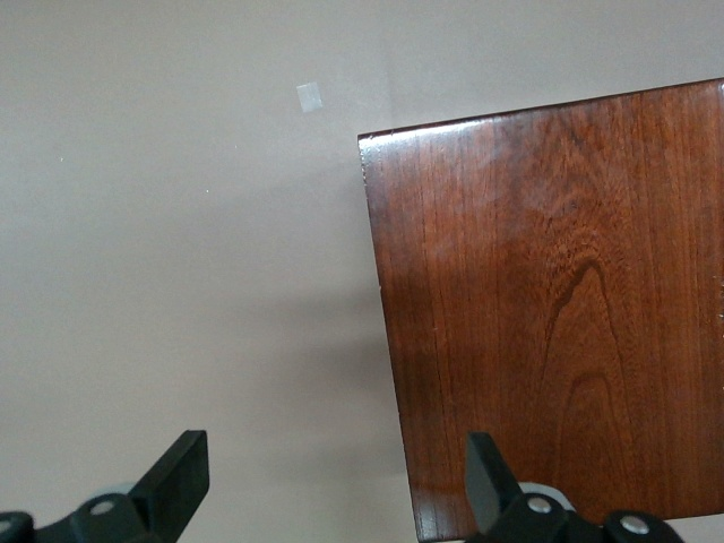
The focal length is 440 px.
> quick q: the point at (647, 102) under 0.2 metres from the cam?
no
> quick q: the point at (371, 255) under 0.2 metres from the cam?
no
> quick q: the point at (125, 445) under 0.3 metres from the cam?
no
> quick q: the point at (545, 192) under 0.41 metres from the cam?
yes
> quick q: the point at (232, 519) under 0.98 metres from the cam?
yes
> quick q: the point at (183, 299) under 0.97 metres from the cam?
yes
